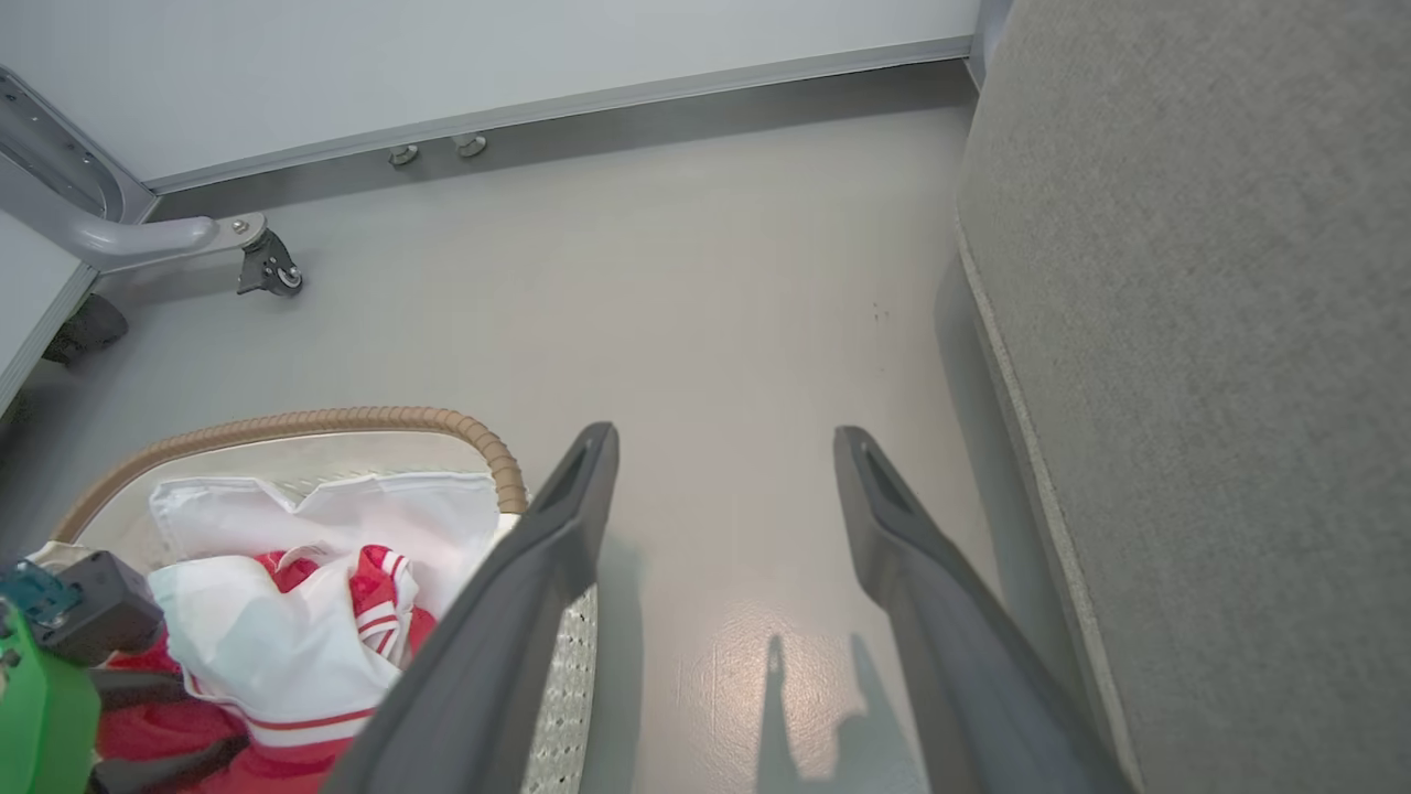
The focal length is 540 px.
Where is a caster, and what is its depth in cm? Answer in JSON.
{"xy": [266, 266], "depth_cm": 53.3}
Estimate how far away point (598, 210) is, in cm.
56.2
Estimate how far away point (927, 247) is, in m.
0.467
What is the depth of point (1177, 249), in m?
0.151
